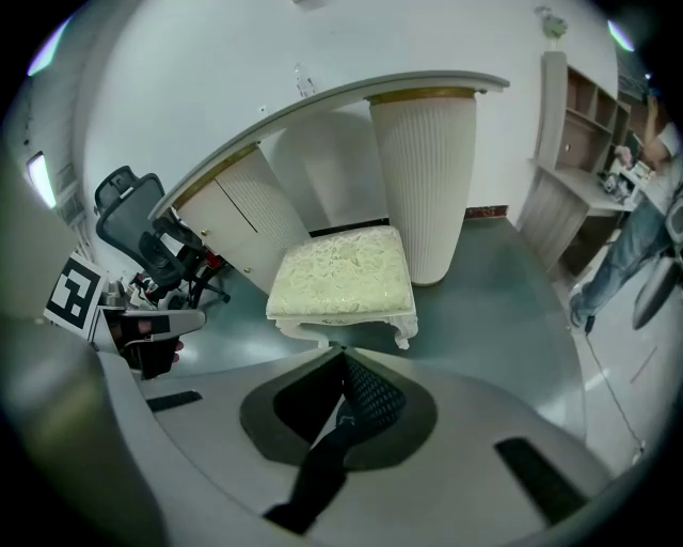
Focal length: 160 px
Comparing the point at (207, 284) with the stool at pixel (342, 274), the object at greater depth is the point at (207, 284).
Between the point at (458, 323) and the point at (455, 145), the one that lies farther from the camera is the point at (458, 323).
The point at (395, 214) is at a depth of 498 millimetres.
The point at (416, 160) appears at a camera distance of 315 millimetres.
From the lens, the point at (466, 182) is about 341 millimetres away.
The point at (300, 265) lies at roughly 398 millimetres from the camera.
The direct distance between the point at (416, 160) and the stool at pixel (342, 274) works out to 318 millimetres.
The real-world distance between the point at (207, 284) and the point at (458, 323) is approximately 1580 millimetres.
